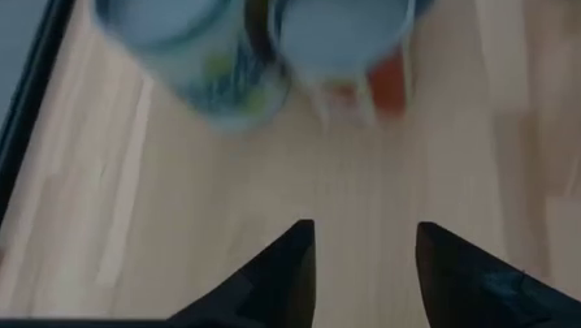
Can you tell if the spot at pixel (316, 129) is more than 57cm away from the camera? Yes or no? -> no
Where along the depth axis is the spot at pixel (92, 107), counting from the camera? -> 49.1cm
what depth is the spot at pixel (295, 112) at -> 23.6cm
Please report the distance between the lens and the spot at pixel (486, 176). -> 19.2cm
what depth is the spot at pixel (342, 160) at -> 21.7cm
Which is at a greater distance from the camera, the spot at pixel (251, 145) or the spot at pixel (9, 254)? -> the spot at pixel (9, 254)
